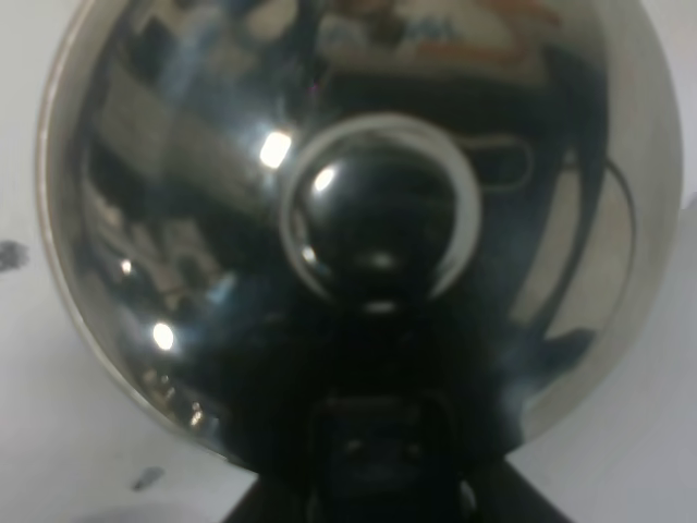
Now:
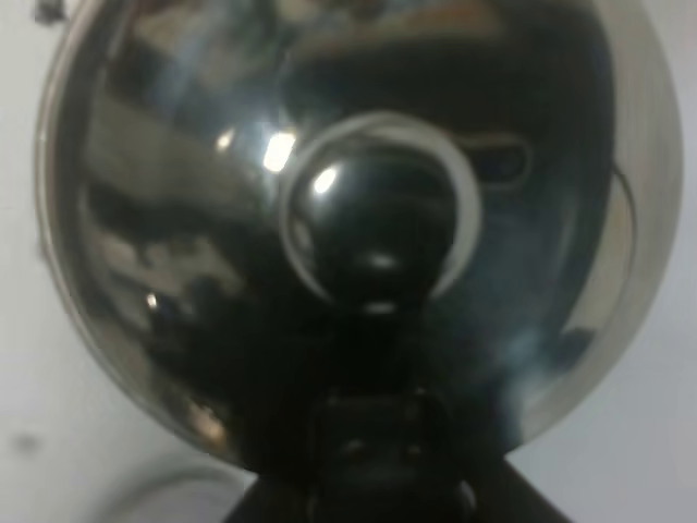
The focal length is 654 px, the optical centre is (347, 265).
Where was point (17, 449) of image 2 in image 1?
out of view
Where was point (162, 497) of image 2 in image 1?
out of view
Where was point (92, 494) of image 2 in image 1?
out of view
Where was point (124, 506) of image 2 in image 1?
out of view
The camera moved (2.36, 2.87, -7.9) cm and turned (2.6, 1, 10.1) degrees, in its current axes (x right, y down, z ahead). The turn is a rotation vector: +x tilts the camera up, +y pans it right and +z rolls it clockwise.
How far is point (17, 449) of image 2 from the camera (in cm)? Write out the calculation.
Match in image 1: out of view, so can't triangulate
Depth ≈ 27.5 cm
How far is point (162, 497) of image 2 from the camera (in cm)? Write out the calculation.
Match in image 1: out of view, so can't triangulate
Depth ≈ 30.6 cm
